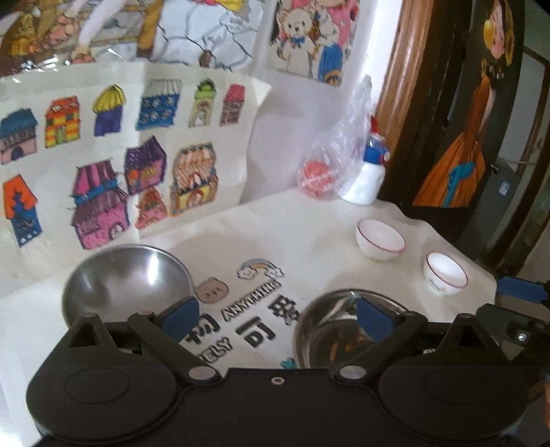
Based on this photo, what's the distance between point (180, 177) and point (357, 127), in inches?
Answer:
about 12.9 in
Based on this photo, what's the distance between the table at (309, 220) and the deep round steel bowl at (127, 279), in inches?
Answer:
about 12.8 in
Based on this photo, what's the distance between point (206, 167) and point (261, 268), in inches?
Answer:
about 6.6 in
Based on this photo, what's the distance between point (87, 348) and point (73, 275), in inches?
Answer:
about 7.1 in
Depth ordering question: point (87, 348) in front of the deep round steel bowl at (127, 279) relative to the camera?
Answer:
yes
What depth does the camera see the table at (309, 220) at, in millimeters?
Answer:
about 463 mm
